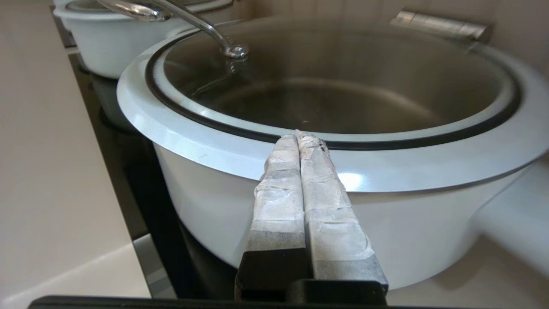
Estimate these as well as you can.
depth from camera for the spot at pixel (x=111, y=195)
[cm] 27.6 centimeters
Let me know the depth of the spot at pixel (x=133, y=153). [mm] 334 millimeters
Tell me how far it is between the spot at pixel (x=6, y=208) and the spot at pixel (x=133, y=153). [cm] 12.4 centimeters
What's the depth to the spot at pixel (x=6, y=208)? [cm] 26.4 centimeters
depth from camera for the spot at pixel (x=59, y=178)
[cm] 29.8 centimeters
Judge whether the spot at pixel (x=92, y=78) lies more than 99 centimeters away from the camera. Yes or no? no
